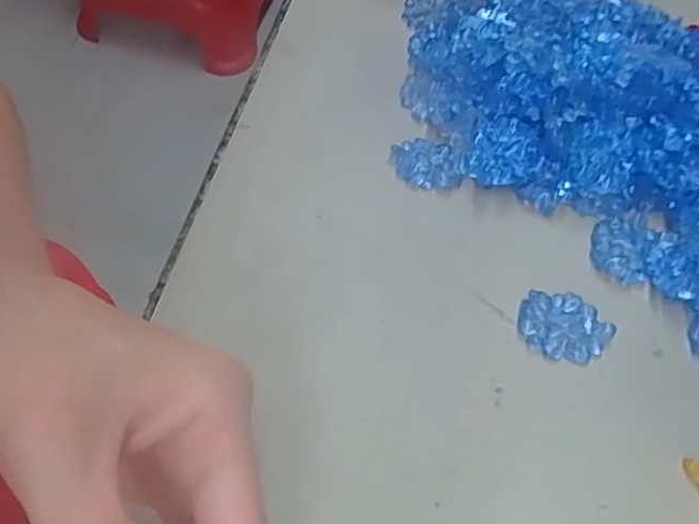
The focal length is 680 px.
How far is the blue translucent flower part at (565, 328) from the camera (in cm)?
29.1
